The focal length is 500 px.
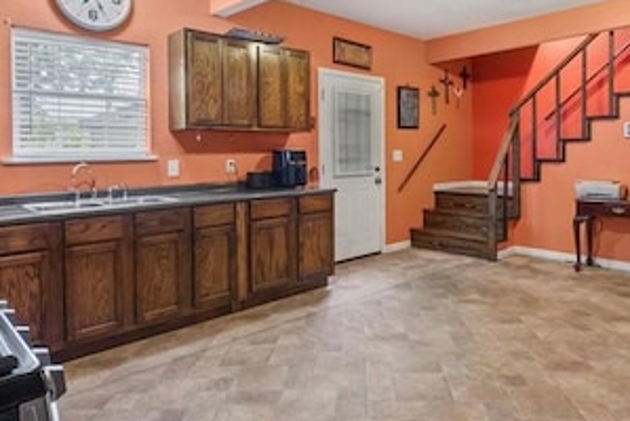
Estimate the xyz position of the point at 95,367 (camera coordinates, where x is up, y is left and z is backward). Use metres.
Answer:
(-0.86, 1.21, -3.12)

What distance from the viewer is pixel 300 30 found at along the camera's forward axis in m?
4.90

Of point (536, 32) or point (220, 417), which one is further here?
point (536, 32)

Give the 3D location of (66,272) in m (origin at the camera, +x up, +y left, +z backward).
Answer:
(-0.33, 1.41, -3.14)

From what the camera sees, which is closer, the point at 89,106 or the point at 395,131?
the point at 89,106

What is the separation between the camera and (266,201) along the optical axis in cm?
407

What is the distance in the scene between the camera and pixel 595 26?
4483mm

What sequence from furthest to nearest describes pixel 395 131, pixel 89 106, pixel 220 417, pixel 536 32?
1. pixel 395 131
2. pixel 536 32
3. pixel 89 106
4. pixel 220 417

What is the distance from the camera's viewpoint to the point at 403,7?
190 inches

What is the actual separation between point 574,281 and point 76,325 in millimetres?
4063

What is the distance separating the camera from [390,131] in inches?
231

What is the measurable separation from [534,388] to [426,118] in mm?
4282

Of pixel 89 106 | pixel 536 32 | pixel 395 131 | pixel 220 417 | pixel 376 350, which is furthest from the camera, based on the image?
pixel 395 131

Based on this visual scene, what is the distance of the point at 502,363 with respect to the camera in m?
2.89

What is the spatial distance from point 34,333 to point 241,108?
213 centimetres

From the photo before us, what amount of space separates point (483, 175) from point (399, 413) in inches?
199

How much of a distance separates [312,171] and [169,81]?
171 cm

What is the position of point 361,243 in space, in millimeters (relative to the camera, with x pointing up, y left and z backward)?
(-328, -569, -5650)

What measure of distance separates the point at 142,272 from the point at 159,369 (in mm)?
675

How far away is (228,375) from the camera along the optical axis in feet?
9.60

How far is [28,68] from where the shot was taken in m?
3.50

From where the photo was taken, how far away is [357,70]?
17.9 feet

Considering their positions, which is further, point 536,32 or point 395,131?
point 395,131
